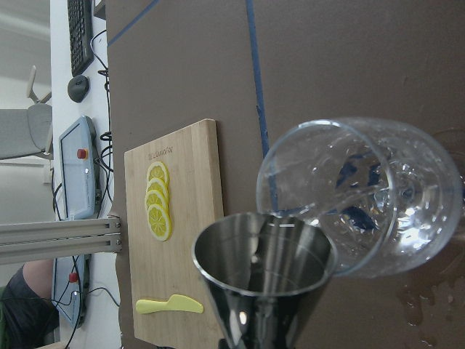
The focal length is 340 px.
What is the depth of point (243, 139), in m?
0.435
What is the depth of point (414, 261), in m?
0.143
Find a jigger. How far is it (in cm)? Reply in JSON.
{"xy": [265, 265], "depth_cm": 17.9}
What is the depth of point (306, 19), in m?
0.372
